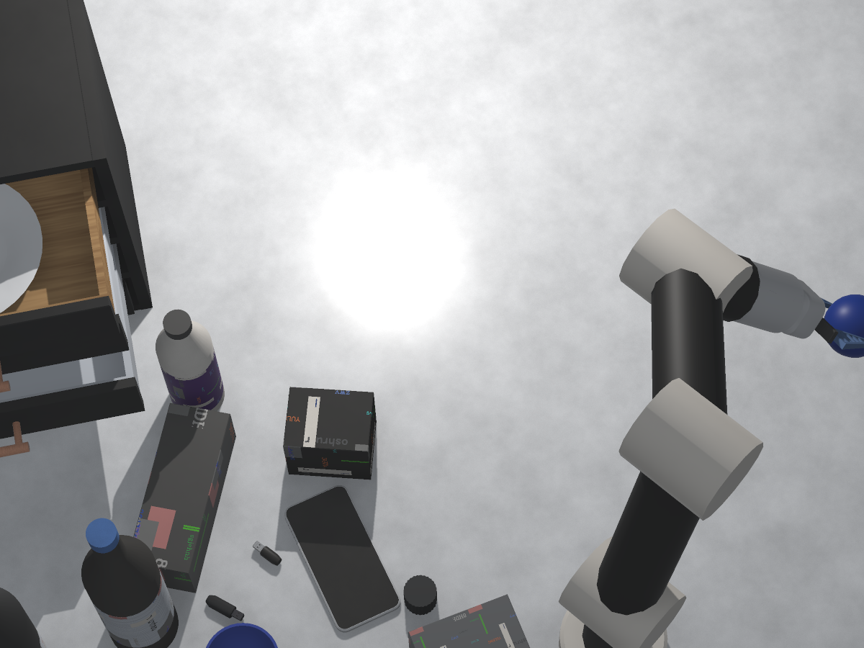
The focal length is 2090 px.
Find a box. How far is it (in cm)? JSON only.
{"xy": [330, 433], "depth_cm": 228.9}
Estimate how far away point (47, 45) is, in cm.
218.9
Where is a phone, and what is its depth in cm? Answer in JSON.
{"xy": [342, 559], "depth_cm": 231.0}
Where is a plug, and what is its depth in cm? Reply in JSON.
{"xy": [267, 553], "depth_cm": 230.8}
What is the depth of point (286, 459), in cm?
231.7
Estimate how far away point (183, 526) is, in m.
2.264
